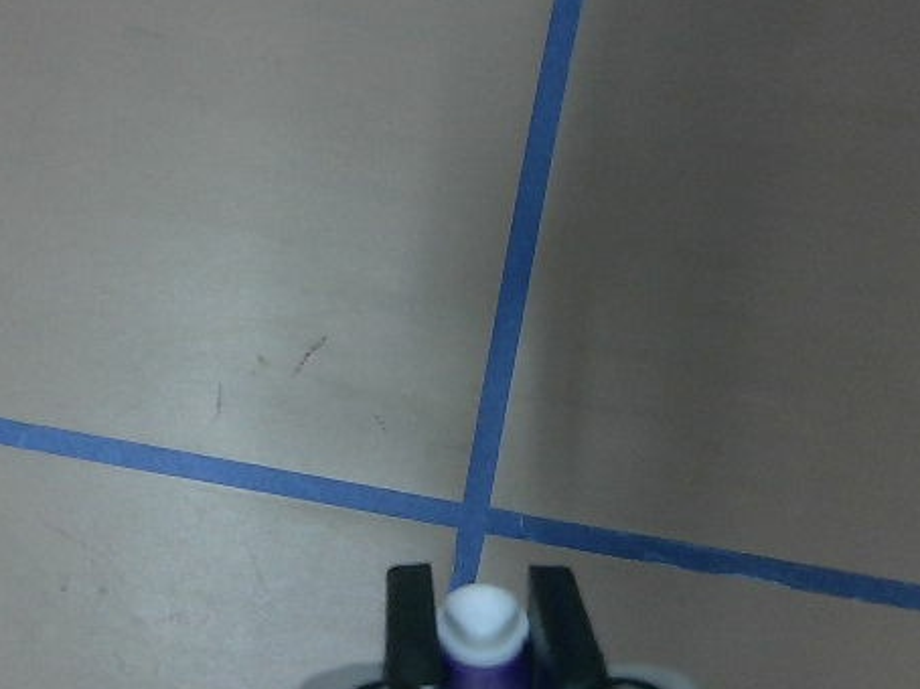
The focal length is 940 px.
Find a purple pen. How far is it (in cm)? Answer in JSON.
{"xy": [479, 619], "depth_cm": 13.8}
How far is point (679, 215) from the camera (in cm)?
33.8
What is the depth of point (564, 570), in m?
0.148
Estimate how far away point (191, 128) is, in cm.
33.9
